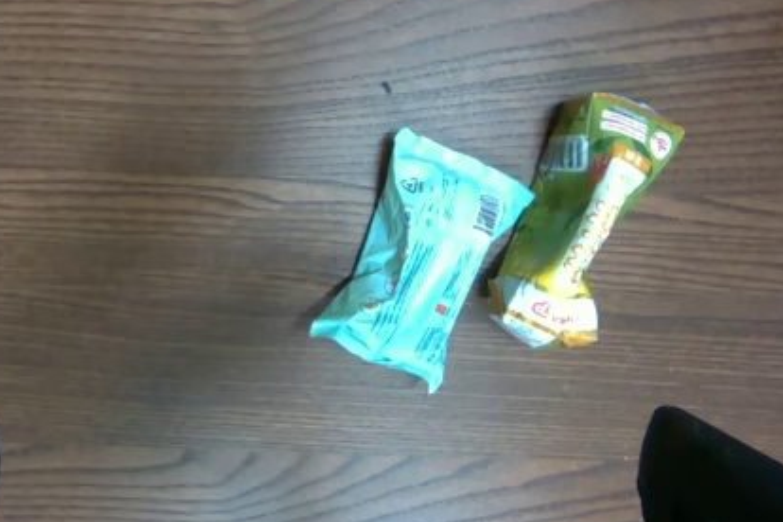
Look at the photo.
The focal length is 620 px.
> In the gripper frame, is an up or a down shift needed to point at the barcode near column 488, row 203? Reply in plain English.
You'd move down.
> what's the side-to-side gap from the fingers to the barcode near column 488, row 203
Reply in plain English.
Around 9.7 centimetres to the right.
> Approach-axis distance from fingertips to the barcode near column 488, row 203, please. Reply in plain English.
Roughly 23.1 centimetres.
